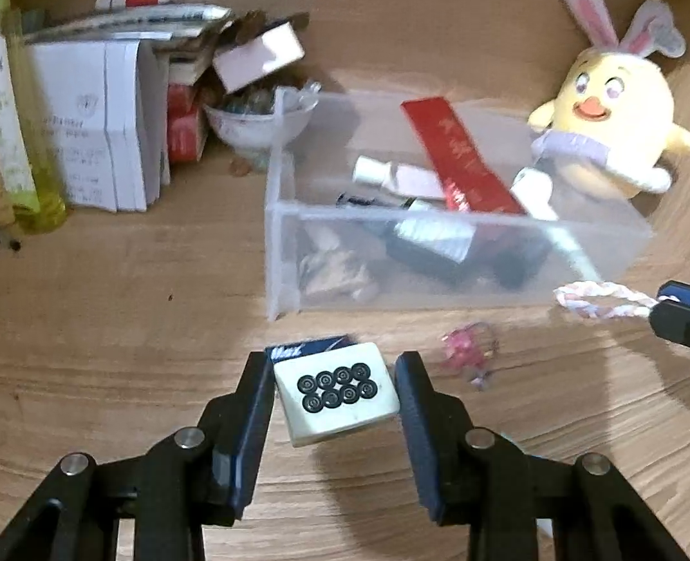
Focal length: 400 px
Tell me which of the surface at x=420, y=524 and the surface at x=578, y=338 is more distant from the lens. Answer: surface at x=578, y=338
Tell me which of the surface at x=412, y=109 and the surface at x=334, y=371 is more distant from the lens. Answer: surface at x=412, y=109
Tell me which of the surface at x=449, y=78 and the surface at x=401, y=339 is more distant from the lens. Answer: surface at x=449, y=78
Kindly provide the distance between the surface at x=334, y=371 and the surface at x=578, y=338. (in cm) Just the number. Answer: 20.8
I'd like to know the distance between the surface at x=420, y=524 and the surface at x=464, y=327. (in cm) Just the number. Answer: 12.5
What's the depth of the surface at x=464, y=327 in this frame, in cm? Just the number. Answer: 23.8
